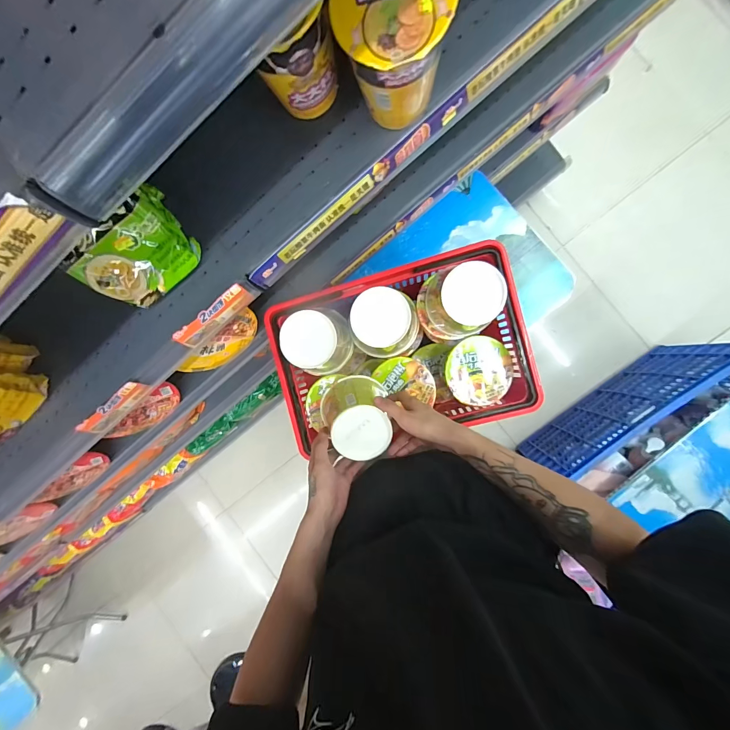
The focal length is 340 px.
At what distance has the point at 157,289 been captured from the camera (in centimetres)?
48.1

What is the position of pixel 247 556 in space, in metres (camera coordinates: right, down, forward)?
(-0.562, 0.916, 1.605)

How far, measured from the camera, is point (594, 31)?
618mm

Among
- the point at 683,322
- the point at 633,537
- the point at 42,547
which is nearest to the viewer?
the point at 633,537

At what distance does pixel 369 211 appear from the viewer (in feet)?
2.284

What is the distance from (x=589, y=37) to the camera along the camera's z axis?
2.040 feet

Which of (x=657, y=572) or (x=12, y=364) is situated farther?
(x=12, y=364)

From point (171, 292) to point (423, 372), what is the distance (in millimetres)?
450

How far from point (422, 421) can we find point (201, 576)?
1.706 metres

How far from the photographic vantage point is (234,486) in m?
1.541

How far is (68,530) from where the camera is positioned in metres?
1.024

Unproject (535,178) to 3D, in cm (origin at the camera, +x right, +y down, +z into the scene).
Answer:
(57.1, -62.5, 115.6)

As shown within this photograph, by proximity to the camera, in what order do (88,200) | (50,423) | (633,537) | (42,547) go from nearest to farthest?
(88,200)
(633,537)
(50,423)
(42,547)

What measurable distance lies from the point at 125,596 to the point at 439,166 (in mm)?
2139

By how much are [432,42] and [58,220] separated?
35.1cm

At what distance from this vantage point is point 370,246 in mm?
712

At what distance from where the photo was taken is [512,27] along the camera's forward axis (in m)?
0.435

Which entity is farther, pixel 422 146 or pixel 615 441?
pixel 615 441

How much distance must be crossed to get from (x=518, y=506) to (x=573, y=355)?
3.493ft

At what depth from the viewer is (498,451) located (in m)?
0.448

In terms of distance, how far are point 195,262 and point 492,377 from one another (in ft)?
1.781

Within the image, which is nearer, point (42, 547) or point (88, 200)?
point (88, 200)

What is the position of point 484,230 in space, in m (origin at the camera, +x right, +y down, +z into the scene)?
(0.293, -0.331, 0.845)
